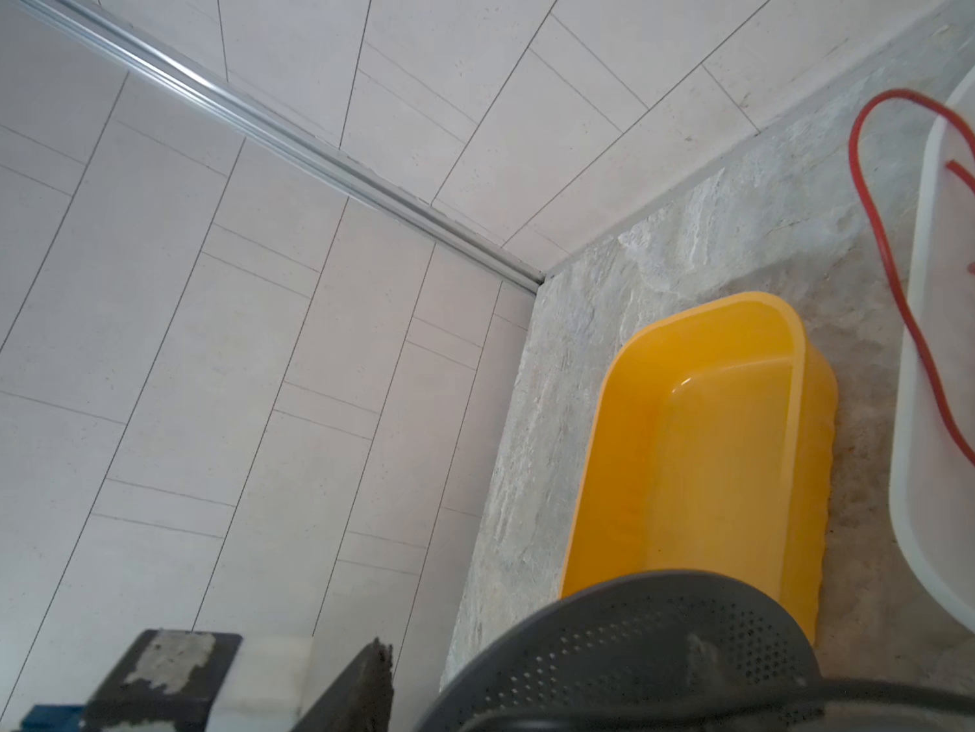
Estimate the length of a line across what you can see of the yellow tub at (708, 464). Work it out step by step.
Real span ~ 16.3 cm
Opposite edges: (593, 431), (830, 474)
Apparent span = sqrt((830 - 593)**2 + (474 - 431)**2) = 241 px
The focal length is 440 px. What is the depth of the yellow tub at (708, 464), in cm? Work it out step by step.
Distance = focal length * real span / apparent span = 440 * 16.3 / 241 = 29.8 cm
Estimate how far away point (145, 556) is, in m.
0.505
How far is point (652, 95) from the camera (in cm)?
41.3
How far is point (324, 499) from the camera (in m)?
0.595
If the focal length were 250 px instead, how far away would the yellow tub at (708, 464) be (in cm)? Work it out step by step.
Distance = focal length * real span / apparent span = 250 * 16.3 / 241 = 16.9 cm
